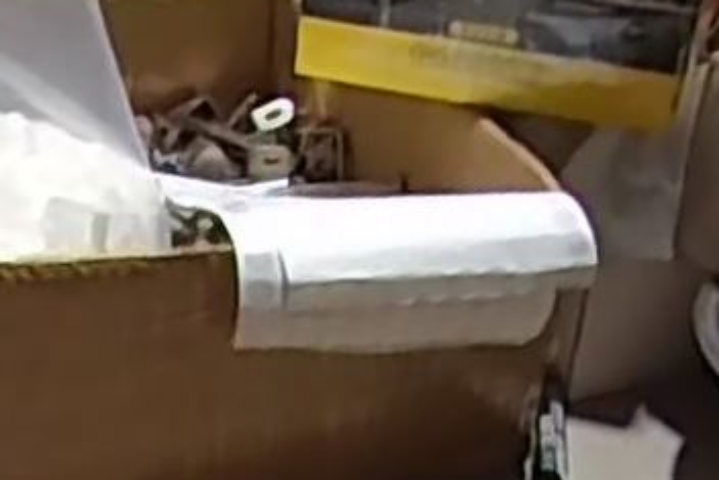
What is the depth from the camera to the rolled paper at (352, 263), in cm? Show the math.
Edges: (166, 201), (586, 218)
Physical span across the view ≈ 15.6 cm
Apparent span = √((586 − 166)² + (218 − 201)²) = 420 px
Focal length ≈ 1450 px
Depth = focal length × physical span ÷ apparent span = 1450 × 15.6 ÷ 420 = 53.9 cm
